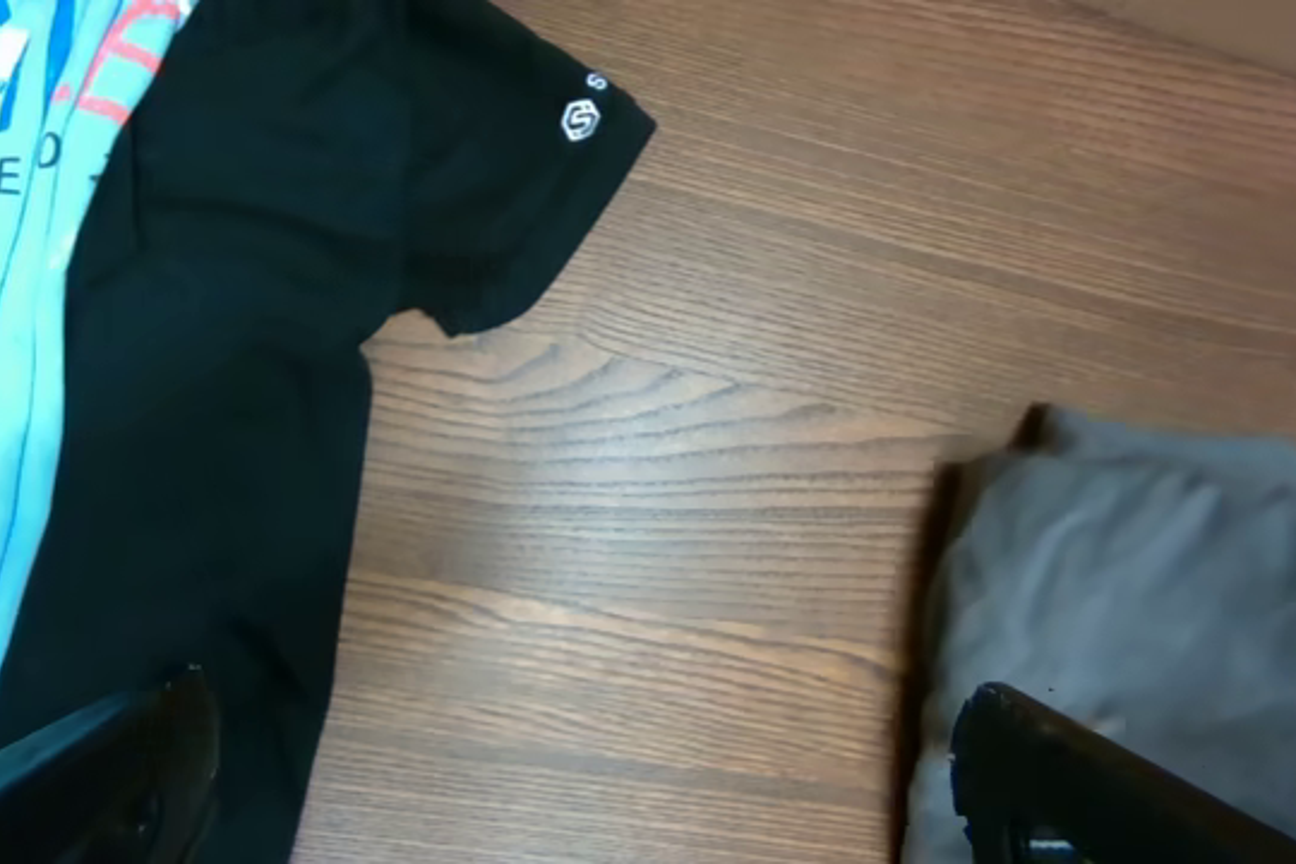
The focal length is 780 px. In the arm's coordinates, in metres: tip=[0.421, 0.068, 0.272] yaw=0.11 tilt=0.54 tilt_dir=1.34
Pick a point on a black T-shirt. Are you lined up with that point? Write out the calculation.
Black T-shirt: pixel (373, 159)
Spot straight below the gripper: (473, 536)
Error right in the image ≈ -0.048 m
Error up in the image ≈ 0.168 m
Image right, in the arm's axes = (cos(yaw), sin(yaw)) = (cos(0.11), sin(0.11)) = (0.994, 0.110)
Image up, in the arm's axes = (-sin(yaw), cos(yaw)) = (-0.110, 0.994)
Move = error right × image right + error up × image up = -0.048 × (0.994, 0.110) + 0.168 × (-0.110, 0.994) = (-0.066, 0.162) m
New position = tip + move = (0.421, 0.068) + (-0.066, 0.162) = (0.355, 0.230) m
Distance to move = √((-0.066)² + 0.162²) = 0.175 m
Lined up (within 0.02 m)? 0.175 ≥ 0.02, so no
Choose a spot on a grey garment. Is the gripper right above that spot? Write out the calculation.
Grey garment: pixel (1146, 586)
Spot straight below the gripper: (473, 536)
Error right in the image ≈ 0.341 m
Error up in the image ≈ -0.027 m
Image right, in the arm's axes = (cos(yaw), sin(yaw)) = (cos(0.11), sin(0.11)) = (0.994, 0.110)
Image up, in the arm's axes = (-sin(yaw), cos(yaw)) = (-0.110, 0.994)
Move = error right × image right + error up × image up = 0.341 × (0.994, 0.110) + (-0.027) × (-0.110, 0.994) = (0.342, 0.011) m
New position = tip + move = (0.421, 0.068) + (0.342, 0.011) = (0.763, 0.079) m
Distance to move = √(0.342² + 0.011²) = 0.342 m
Lined up (within 0.02 m)? 0.342 ≥ 0.02, so no
